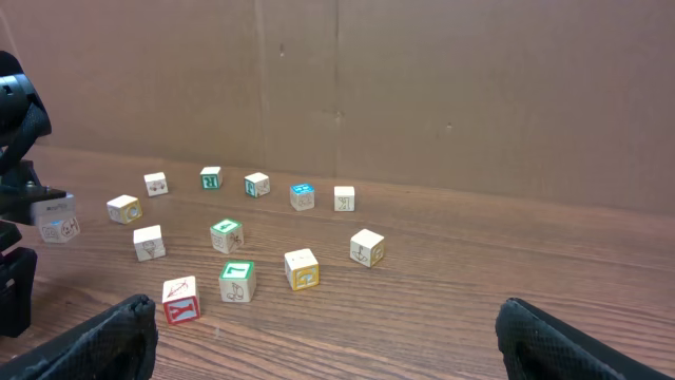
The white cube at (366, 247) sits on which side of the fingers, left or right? right
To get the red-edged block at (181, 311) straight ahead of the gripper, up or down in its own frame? down
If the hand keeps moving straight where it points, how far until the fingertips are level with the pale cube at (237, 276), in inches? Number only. 8.0
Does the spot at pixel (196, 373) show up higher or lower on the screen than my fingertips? lower
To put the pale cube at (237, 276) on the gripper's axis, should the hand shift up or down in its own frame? down
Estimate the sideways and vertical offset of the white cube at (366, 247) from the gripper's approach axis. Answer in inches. 1.4 to the right and 6.1 down
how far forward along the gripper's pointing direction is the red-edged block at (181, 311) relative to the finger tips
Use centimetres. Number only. 17.2
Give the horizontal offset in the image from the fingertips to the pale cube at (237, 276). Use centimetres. 9.9 to the left
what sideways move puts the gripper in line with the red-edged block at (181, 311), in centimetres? 14.6 to the left
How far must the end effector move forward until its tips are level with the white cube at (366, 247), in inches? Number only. 10.2
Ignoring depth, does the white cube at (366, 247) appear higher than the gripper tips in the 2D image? yes
